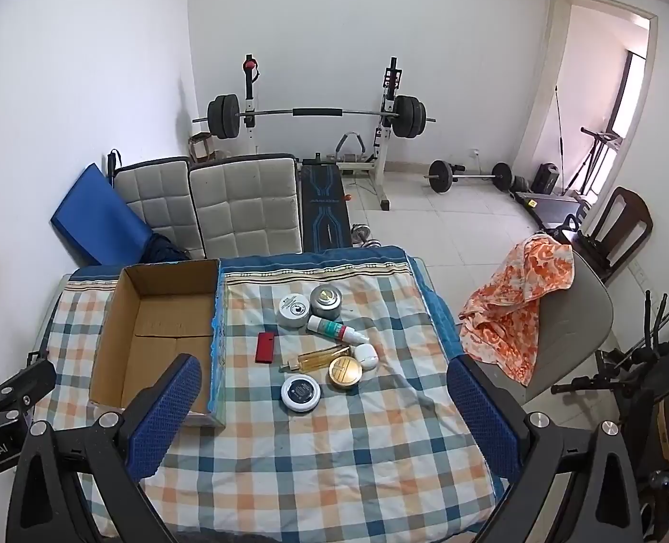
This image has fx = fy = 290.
What distance is pixel 348,525 from the camera at?

Approx. 36.7 cm.

What distance is pixel 414,464 from the camera at?

Approx. 44.9 cm.

How far is pixel 353,264 from me, looking through this camera?

Approx. 75.1 cm.

Measure the straight-line distance from pixel 414,464 to pixel 209,344.

Approx. 49.0 cm.

How far is pixel 253,166 from where the picture was taken?

Approx. 96.4 cm.

Pixel 235,270: how much farther than pixel 209,344?

Approx. 14.1 cm.

Tell me how far into the scene pixel 537,387 sits, measured from the camera.

Approx. 81.7 cm.

what's the real distance pixel 253,166 to pixel 353,264

Approx. 52.6 cm.

